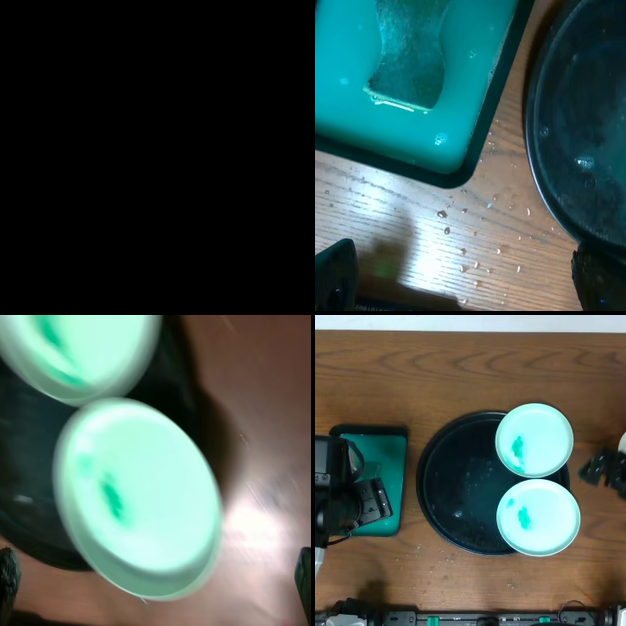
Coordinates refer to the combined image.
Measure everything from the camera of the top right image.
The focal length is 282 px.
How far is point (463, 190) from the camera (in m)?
0.305
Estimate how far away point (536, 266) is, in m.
0.335
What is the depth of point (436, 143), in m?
0.283
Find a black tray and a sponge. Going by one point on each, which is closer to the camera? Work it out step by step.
Black tray: pixel (609, 112), depth ≈ 30.8 cm
Sponge: pixel (410, 60), depth ≈ 24.2 cm
Comparison: 24.2 < 30.8
Answer: sponge
